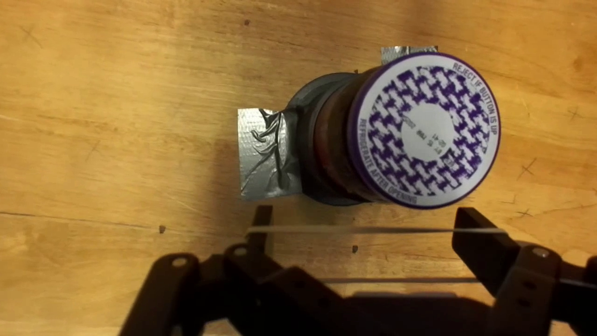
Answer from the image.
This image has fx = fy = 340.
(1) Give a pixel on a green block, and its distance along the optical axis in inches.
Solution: I can't see the green block here.
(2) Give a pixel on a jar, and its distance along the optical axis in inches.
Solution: [425, 131], 5.6 inches
